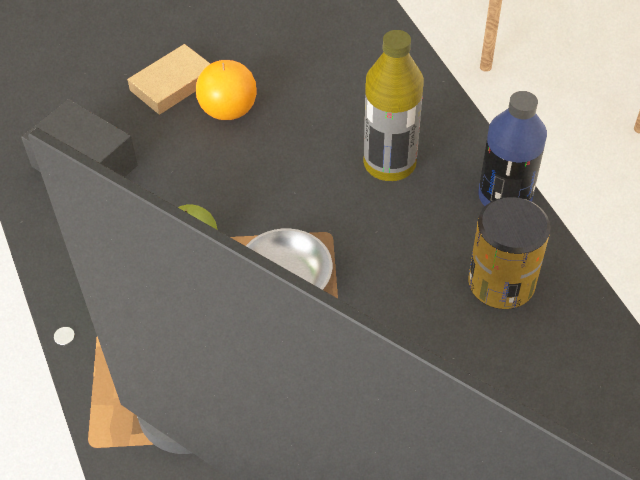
| camera range to the bottle at (x=513, y=151) | 44.8 inches. |
| how much farther the box at (x=168, y=79) is than the coin at (x=64, y=336) | 8.2 inches. |
| distance from point (x=202, y=87) to the coin at (x=64, y=336) | 13.9 inches. |
| viewer distance to point (x=462, y=362) | 43.5 inches. |
| 3D dist the can at (x=508, y=252) to the bottle at (x=513, y=151) | 5.3 inches. |
| more remote of point (x=58, y=42) and the can at (x=508, y=252) | Point (x=58, y=42). |
| distance from camera to point (x=202, y=87) | 50.4 inches. |
| point (x=495, y=169) depth value | 46.2 inches. |
